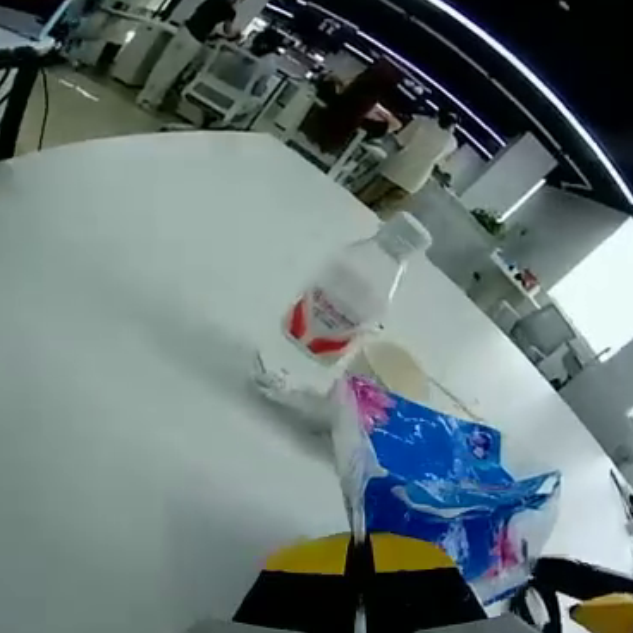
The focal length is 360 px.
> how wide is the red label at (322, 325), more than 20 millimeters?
yep
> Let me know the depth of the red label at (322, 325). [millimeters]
246 millimeters
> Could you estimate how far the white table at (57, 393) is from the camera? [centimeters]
16.9 centimeters
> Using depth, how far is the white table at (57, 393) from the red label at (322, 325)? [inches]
7.4 inches
